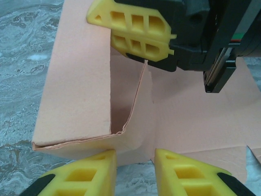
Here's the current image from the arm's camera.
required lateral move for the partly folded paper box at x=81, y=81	Left.
